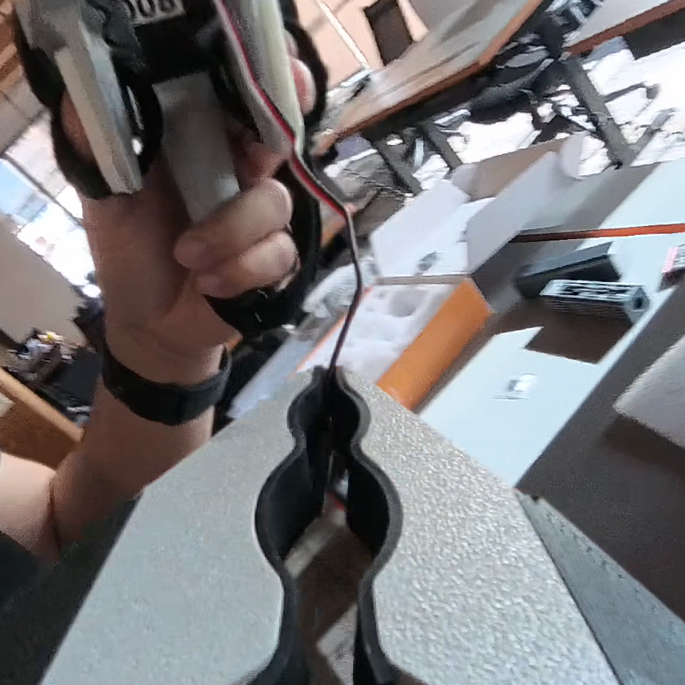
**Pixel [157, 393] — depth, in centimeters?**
32.4

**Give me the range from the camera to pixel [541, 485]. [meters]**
0.281

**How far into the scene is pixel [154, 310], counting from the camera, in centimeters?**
29.3

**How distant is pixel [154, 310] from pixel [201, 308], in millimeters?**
22

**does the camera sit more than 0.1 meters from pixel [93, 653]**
No.

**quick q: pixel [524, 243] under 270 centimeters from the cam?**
Yes.

